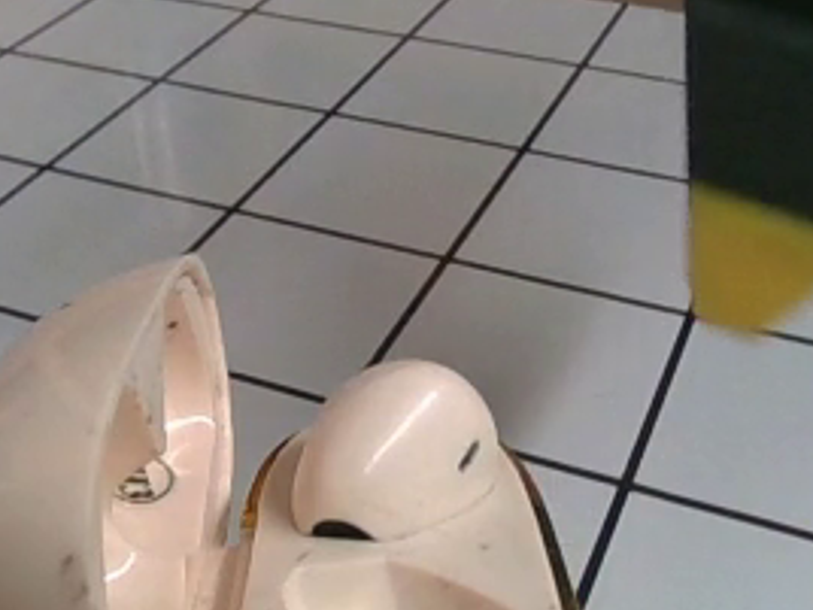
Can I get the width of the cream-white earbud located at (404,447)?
15 millimeters
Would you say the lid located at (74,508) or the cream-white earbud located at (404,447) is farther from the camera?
the cream-white earbud
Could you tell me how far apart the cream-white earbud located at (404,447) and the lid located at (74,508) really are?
29 millimeters
